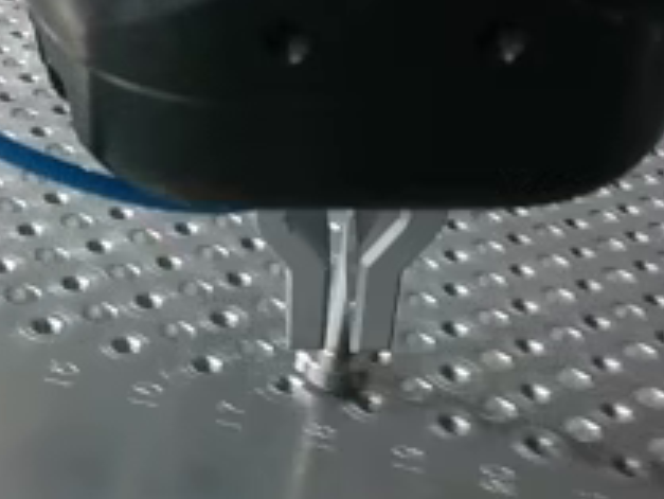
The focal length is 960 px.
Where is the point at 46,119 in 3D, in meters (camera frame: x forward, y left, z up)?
(0.325, 0.098, 0.045)

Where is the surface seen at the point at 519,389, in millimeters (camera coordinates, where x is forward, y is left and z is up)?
(245, -47, -35)

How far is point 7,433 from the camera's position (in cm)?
19.6

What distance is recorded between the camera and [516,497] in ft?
0.69

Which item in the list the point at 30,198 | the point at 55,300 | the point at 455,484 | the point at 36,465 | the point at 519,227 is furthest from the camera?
the point at 519,227

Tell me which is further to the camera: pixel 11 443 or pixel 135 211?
pixel 135 211

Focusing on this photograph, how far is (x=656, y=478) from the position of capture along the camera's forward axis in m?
0.23

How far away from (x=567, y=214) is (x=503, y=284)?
6.1 cm

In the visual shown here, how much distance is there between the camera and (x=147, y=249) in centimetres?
26.8

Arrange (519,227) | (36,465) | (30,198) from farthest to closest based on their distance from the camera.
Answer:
(519,227) → (30,198) → (36,465)

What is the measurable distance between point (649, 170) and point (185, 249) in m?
0.20

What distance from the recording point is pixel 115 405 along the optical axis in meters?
0.21

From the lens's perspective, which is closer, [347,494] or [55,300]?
[347,494]

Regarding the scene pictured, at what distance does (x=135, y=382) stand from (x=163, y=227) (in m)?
0.07

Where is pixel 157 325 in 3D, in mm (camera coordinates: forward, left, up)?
(238, 43, -19)

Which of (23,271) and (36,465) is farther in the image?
(23,271)

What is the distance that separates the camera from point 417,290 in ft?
0.91

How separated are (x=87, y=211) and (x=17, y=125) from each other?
0.06 meters

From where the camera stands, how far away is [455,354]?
253 mm

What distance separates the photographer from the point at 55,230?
0.27 meters

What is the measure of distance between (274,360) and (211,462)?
1.60 inches

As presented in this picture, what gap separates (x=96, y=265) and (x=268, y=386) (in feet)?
0.21

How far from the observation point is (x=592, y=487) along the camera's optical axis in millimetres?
219
